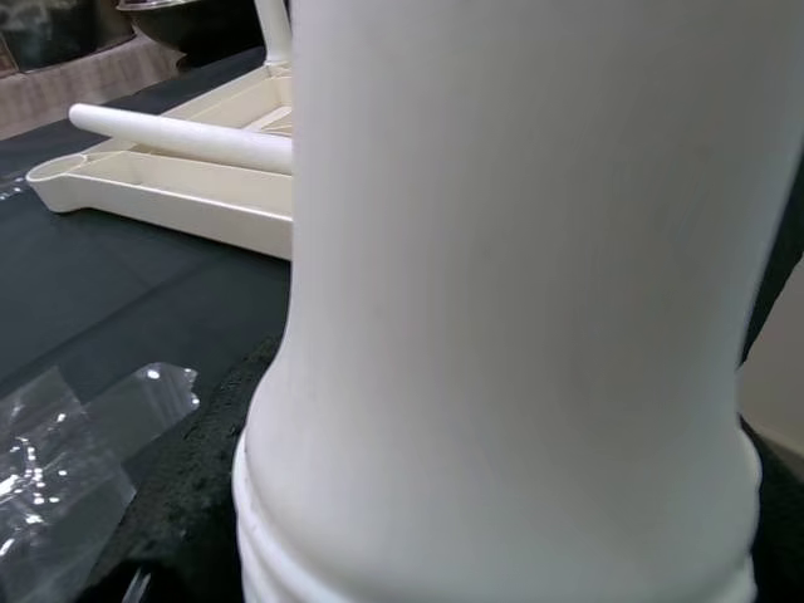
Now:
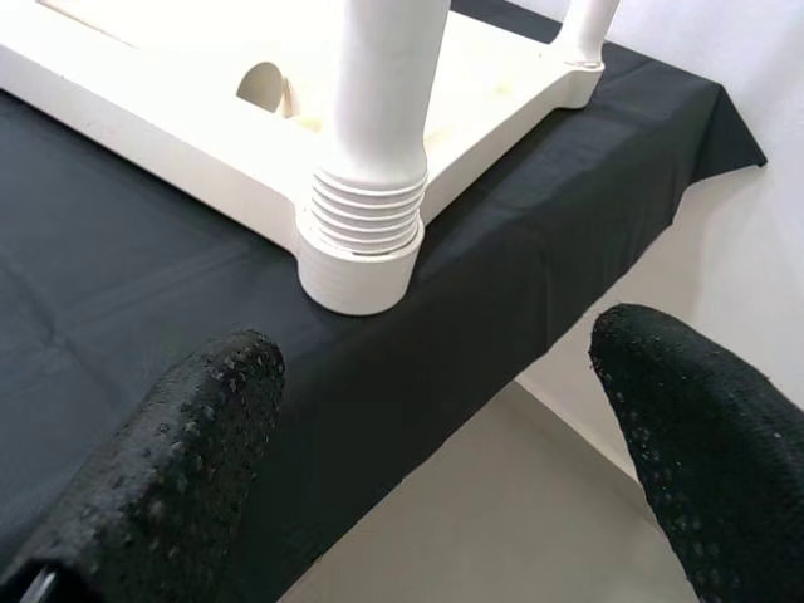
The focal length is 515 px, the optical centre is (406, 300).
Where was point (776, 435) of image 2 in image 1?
on the gripper
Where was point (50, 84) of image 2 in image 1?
[266, 235]
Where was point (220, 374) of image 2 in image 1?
on the gripper
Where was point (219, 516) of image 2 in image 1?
on the gripper
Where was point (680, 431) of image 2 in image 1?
on the gripper
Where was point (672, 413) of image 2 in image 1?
on the gripper
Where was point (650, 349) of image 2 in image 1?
on the gripper
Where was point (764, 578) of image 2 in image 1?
on the gripper
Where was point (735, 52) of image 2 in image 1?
out of view
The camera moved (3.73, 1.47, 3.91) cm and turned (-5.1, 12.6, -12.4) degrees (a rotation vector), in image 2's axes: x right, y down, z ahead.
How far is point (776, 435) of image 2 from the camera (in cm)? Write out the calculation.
Match in image 1: it moves with the camera, so can't triangulate
Depth ≈ 6.3 cm
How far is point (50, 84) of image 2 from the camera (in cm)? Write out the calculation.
Match in image 1: (266, 235)
Lens distortion: small
Without the rotation = (266, 235) rotated by (5.1, -12.6, 12.4) degrees = (156, 135)
Disparity in x = 156 - 50 = 106 px
Pixels from centre = 156 - 406 = -250 px
Depth = (focal length · move right - pixels from centre · move ahead) / disparity = (515 · 3.73 - (-250) · 3.91) / 106 = (1920.95 - (-977.5)) / 106 = 2898.45 / 106 = 27.3 cm
